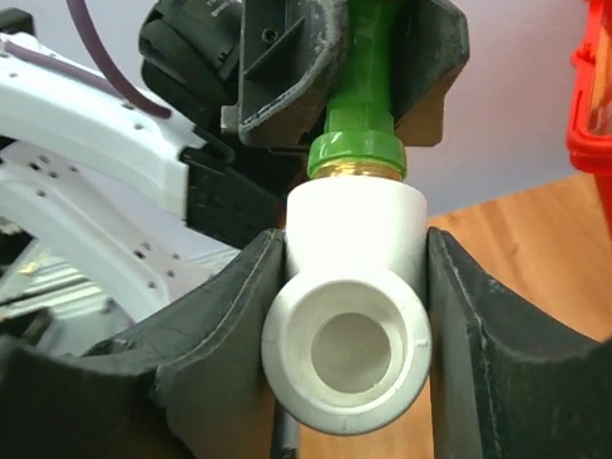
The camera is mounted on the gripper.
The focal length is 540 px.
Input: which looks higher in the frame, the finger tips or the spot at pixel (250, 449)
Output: the finger tips
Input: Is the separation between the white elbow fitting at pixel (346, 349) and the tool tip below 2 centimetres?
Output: no
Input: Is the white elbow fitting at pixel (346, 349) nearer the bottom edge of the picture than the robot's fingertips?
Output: yes
